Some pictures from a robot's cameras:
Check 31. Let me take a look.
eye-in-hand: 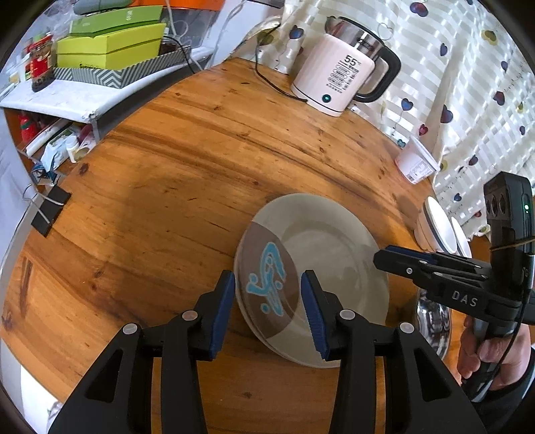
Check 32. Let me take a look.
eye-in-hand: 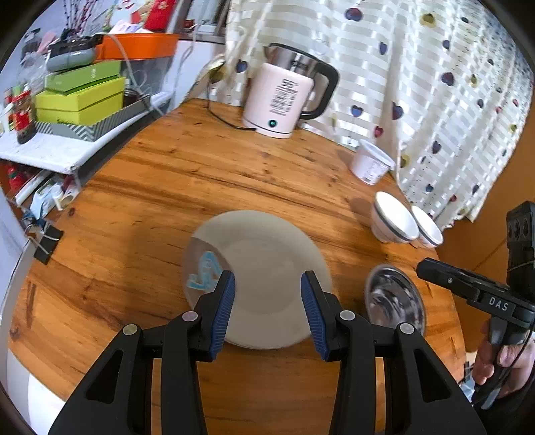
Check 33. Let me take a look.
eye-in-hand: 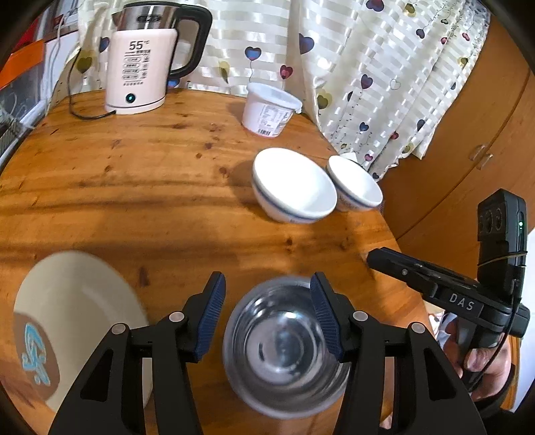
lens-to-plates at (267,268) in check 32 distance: 21.3 centimetres.
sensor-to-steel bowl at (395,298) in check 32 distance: 25.2 centimetres.
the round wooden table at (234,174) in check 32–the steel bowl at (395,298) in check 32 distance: 32.6 centimetres.
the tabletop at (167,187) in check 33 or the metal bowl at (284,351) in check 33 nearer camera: The metal bowl.
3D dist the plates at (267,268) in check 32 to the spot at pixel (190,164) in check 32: 21.6 centimetres.
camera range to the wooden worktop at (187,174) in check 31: 19.1 centimetres.
